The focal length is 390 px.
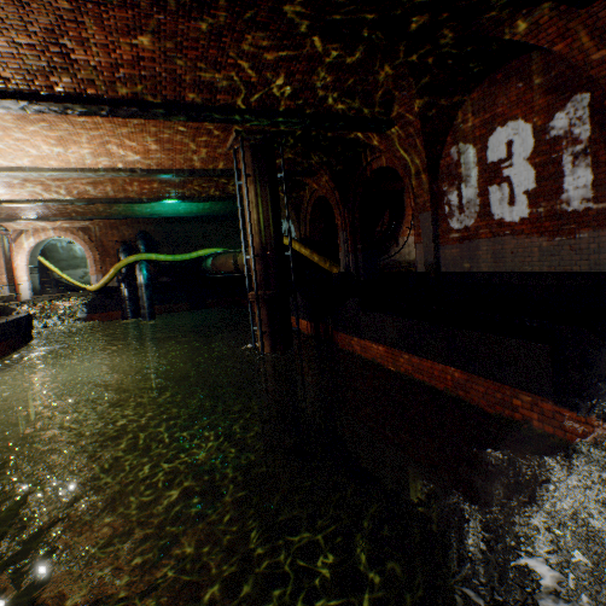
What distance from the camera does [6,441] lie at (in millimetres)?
14260

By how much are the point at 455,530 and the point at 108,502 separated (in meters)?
9.93

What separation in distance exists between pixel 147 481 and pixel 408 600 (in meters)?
8.97

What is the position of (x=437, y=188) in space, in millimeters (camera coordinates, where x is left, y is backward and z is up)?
(-3415, -9379, 2892)

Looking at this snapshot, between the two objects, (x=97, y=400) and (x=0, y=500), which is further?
(x=97, y=400)

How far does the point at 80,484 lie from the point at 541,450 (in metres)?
13.6

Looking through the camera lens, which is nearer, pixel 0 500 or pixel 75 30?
pixel 75 30

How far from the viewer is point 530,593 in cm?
549

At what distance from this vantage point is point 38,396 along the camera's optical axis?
17856 millimetres

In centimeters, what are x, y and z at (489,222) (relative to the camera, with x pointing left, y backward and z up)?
(-404, -797, 175)

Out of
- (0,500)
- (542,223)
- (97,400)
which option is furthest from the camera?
(97,400)

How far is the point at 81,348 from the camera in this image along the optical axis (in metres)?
23.1

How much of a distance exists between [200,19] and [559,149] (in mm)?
6108

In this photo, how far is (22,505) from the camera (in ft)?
38.5

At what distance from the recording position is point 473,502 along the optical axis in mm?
6381

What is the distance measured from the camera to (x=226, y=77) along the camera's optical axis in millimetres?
6780

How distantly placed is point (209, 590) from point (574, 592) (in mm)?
6685

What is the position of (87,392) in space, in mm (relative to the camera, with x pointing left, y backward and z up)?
(11604, -22241, -4815)

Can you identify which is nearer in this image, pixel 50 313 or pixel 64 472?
pixel 64 472

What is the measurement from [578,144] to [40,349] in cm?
2556

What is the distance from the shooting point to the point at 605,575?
4.37 metres

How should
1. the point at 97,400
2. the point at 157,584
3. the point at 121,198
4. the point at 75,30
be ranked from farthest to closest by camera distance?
the point at 97,400 > the point at 121,198 > the point at 157,584 > the point at 75,30

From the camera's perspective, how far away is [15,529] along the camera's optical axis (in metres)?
10.8
